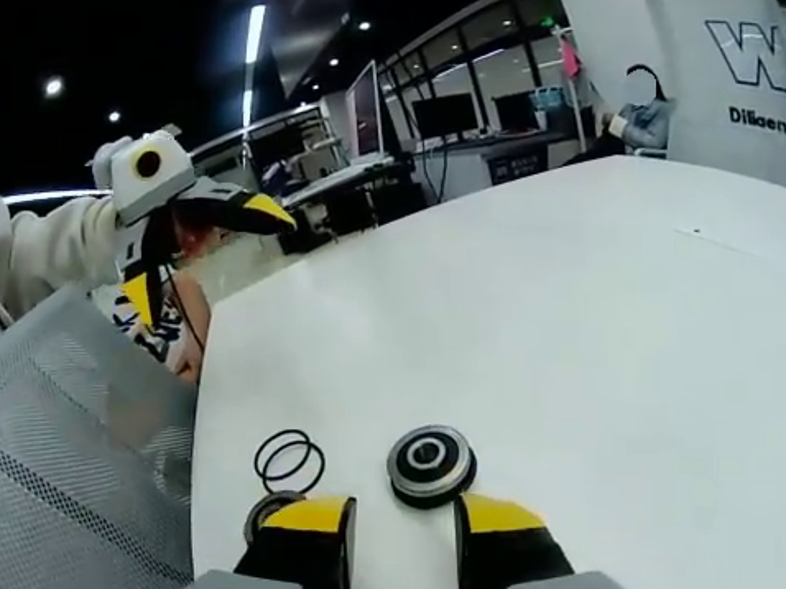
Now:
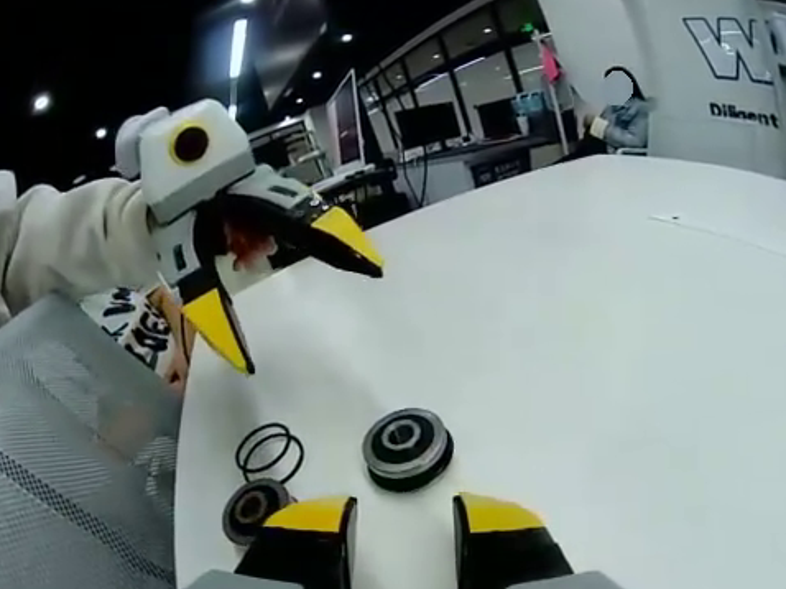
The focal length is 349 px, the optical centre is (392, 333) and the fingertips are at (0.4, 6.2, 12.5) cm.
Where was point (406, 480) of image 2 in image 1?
[430, 499]
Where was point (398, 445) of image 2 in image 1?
[424, 464]
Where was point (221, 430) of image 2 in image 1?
[237, 430]
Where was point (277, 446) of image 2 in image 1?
[297, 454]
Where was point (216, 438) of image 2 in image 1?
[232, 436]
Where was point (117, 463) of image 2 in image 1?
[129, 462]
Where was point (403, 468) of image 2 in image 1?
[428, 487]
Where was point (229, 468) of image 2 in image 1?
[247, 471]
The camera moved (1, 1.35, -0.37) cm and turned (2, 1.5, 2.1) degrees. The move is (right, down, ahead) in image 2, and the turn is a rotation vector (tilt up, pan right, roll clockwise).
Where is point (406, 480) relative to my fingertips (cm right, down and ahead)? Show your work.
Same point in image 1: (430, 499)
Lens distortion: too large to triangulate
Estimated depth ≈ 14.9 cm
Right of the camera ≈ 0.7 cm
Down from the camera ≈ 6.7 cm
Offset = (right, down, depth) − fingertips = (0.7, 6.7, 14.9) − (0.4, 6.2, 12.5) = (0.3, 0.5, 2.4) cm
Would the fingertips close on that exact spot? no
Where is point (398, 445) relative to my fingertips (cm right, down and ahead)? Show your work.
Same point in image 1: (424, 464)
Lens distortion: too large to triangulate
Estimated depth ≈ 16.0 cm
Right of the camera ≈ 0.3 cm
Down from the camera ≈ 5.3 cm
Offset = (right, down, depth) − fingertips = (0.3, 5.3, 16.0) − (0.4, 6.2, 12.5) = (-0.1, -0.9, 3.5) cm
Would the fingertips close on that exact spot? no
